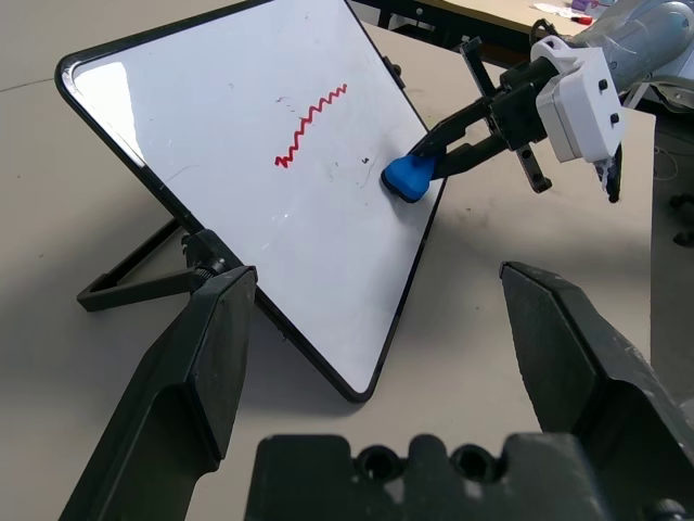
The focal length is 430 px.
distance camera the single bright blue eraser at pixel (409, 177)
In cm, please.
17.9 cm
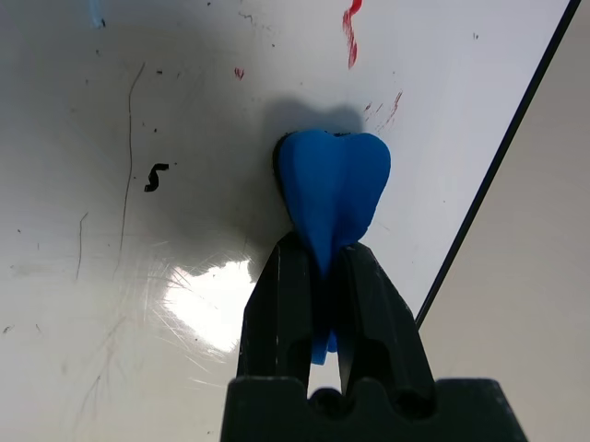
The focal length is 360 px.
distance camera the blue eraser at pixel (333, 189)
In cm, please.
10.8 cm
